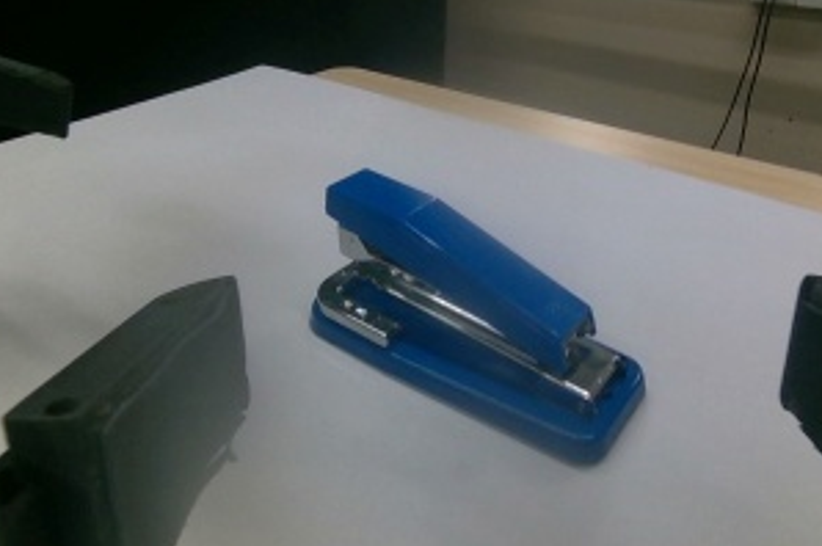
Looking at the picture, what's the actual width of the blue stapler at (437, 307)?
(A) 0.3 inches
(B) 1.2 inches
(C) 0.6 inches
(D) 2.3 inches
(D) 2.3 inches
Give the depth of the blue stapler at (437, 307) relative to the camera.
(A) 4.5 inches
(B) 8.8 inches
(B) 8.8 inches
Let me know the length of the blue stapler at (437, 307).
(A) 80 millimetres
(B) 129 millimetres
(B) 129 millimetres
